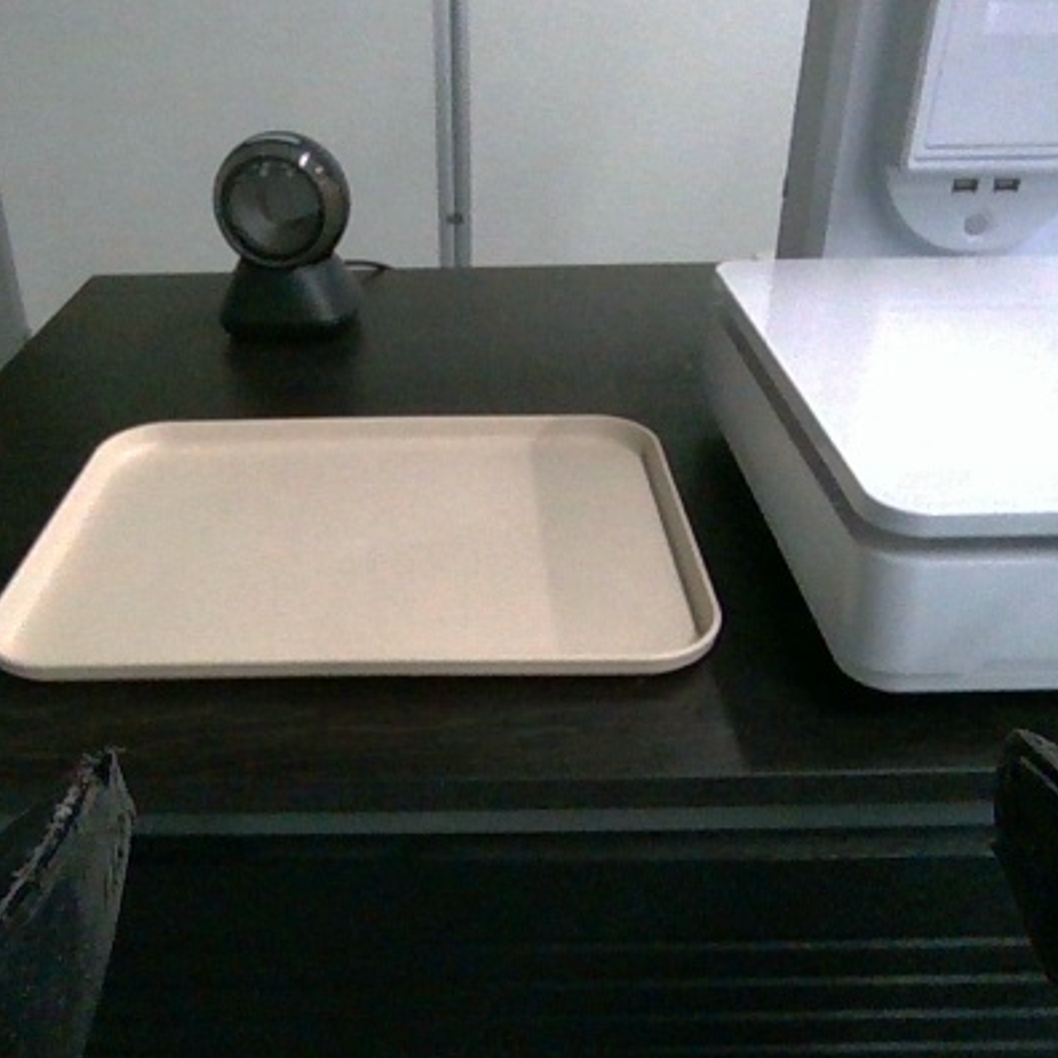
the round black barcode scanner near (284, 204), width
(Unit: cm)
8.1 centimeters.
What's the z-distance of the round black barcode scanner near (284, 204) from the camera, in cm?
72.1 centimeters.
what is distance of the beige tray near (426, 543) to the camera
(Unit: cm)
50.8 centimeters.
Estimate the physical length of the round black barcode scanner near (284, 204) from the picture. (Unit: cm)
13.3 centimeters.
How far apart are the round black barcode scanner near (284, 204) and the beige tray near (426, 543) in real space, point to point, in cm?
32.7 centimeters.
